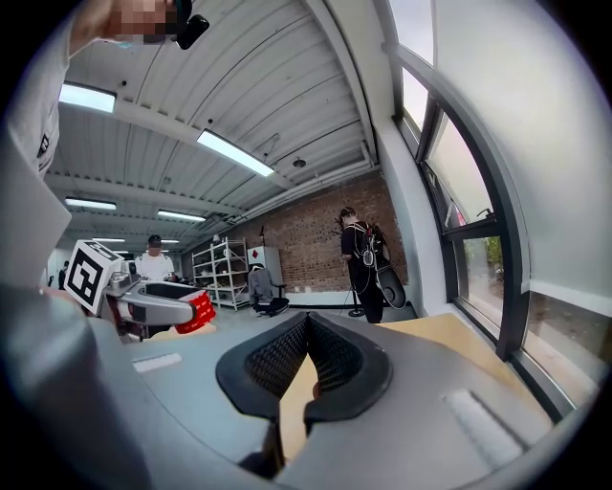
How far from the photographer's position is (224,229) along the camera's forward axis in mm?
4666

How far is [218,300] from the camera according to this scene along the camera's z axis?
152.39 inches

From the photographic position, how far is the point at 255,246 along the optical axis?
3.962 m

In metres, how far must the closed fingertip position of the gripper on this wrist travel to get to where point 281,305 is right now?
2.470

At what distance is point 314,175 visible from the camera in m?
3.127

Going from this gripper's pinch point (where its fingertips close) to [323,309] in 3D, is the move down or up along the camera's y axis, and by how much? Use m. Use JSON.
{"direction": "down", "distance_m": 1.390}

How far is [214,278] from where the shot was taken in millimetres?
3924

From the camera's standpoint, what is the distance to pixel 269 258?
10.331 ft

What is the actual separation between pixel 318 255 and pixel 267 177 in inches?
74.97

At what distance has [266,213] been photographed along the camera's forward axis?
149.34 inches

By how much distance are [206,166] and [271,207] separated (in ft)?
5.709

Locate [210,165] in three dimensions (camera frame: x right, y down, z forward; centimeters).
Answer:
(-170.6, -137.6, 210.2)

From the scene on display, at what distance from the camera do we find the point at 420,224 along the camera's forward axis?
122.7cm

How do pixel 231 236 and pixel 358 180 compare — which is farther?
pixel 231 236

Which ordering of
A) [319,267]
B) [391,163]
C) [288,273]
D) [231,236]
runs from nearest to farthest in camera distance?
[391,163], [319,267], [288,273], [231,236]

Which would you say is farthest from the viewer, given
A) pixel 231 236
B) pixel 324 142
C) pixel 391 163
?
pixel 231 236

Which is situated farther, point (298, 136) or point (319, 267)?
point (319, 267)

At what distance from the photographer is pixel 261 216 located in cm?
388.2

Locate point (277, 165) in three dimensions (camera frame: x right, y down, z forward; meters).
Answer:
(-0.555, -1.488, 2.548)

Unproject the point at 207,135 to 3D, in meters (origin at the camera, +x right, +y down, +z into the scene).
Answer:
(-1.103, -1.196, 1.196)

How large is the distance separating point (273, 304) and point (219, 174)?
265.2 centimetres

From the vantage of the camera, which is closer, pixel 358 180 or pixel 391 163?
pixel 391 163

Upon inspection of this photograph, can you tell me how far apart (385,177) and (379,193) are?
0.326 metres

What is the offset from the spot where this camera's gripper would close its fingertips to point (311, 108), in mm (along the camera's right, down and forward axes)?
(67, -1770, 1344)

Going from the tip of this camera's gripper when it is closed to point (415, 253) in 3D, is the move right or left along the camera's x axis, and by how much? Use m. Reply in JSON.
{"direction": "right", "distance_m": 1.195}

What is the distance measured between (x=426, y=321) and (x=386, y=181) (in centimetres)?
254.9

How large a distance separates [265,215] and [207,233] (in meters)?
2.918
